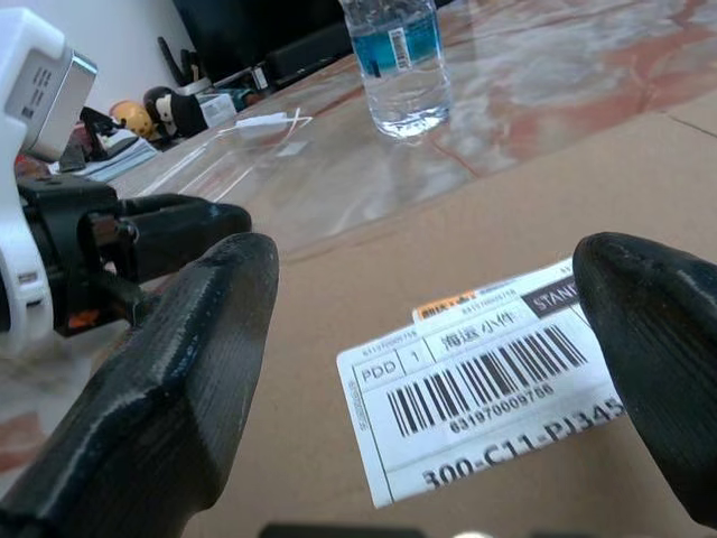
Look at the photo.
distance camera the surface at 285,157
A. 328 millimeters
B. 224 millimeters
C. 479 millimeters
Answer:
A. 328 millimeters
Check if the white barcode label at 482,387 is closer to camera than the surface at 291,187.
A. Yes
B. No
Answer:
A. Yes
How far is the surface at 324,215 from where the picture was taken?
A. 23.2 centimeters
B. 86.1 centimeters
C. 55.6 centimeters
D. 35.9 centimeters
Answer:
A. 23.2 centimeters
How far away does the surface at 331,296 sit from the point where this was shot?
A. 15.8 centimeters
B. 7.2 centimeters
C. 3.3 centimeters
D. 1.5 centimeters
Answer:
A. 15.8 centimeters
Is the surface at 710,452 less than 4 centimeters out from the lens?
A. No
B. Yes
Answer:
A. No
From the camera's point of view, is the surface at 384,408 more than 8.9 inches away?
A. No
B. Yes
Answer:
A. No
